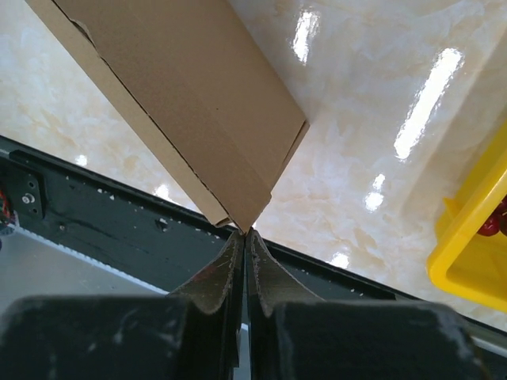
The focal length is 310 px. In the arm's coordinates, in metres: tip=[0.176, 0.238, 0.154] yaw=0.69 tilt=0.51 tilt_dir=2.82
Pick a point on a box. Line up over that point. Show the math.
Box: pixel (183, 104)
Going straight down, the gripper lands at: (294, 147)
Error right in the image ≈ -0.030 m
Error up in the image ≈ 0.058 m
Image right, in the arm's axes = (cos(yaw), sin(yaw)) = (cos(0.69), sin(0.69)) = (0.771, 0.637)
Image up, in the arm's axes = (-sin(yaw), cos(yaw)) = (-0.637, 0.771)
Move = error right × image right + error up × image up = -0.030 × (0.771, 0.637) + 0.058 × (-0.637, 0.771) = (-0.060, 0.026) m
Target = tip + move = (0.176, 0.238) + (-0.060, 0.026) = (0.116, 0.264) m
Length of the move = √((-0.060)² + 0.026²) = 0.065 m
Lined up before the move (within 0.02 m)? 0.065 ≥ 0.02, so no
